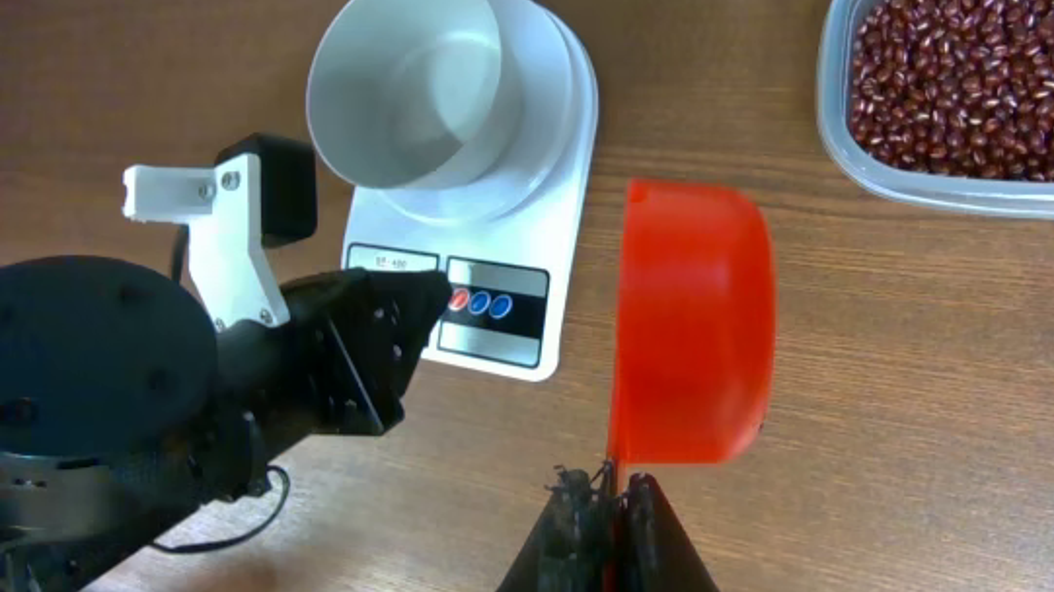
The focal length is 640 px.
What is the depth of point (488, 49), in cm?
36.0
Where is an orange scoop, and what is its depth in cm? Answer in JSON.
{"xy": [694, 328], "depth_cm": 9.4}
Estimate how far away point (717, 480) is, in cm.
32.6
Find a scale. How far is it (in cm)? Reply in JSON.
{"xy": [488, 232], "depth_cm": 36.6}
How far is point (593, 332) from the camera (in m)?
0.360
